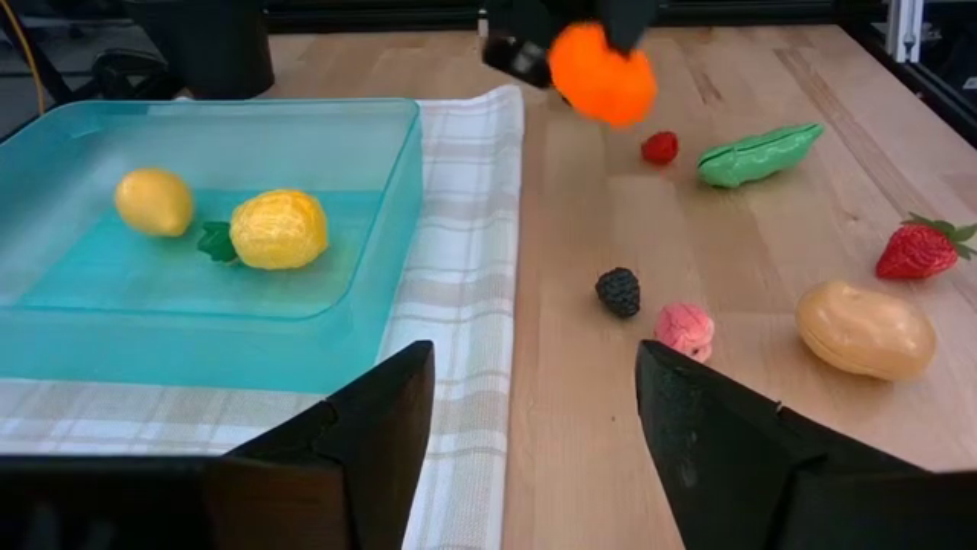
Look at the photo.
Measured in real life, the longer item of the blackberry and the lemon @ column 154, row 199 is the lemon.
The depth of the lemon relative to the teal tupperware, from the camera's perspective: farther.
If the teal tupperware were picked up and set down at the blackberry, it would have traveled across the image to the right.
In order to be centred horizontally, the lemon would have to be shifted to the right.
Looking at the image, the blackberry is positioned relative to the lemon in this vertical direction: down.
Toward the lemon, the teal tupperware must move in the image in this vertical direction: up.
